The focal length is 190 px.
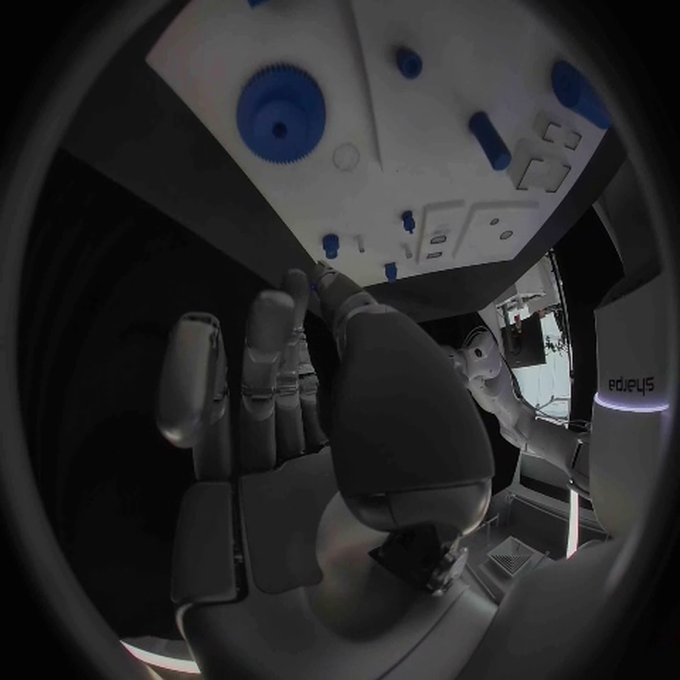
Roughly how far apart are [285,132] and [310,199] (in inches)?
3.12

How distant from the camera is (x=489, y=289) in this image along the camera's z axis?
1.437 ft

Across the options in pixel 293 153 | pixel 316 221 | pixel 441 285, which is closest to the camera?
pixel 293 153

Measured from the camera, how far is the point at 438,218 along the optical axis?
19.7 centimetres

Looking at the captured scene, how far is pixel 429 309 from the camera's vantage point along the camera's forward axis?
0.572 metres

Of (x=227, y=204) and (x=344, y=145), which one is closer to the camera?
(x=344, y=145)

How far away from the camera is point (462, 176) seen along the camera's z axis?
0.467 ft

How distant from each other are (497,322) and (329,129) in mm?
1947

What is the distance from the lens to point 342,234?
9.11 inches

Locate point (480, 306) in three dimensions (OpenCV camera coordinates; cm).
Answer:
(54.3, -9.7, 58.6)

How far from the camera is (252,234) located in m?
0.214

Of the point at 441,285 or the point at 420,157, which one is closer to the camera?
the point at 420,157

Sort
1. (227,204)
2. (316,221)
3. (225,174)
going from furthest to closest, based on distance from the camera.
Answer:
1. (316,221)
2. (227,204)
3. (225,174)

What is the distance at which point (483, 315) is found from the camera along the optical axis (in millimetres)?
1351

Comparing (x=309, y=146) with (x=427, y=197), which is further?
(x=427, y=197)

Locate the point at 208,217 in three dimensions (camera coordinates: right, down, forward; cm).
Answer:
(-14.4, -11.1, 17.0)

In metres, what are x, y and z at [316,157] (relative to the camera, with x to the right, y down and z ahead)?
(-0.016, -0.124, 0.133)

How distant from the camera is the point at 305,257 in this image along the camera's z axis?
0.280 meters

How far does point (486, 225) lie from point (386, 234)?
5.83 inches

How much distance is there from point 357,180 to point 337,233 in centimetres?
7.3

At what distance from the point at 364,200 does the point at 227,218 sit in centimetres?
15.6

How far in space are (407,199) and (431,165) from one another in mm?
45

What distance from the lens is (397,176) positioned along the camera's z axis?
0.501ft
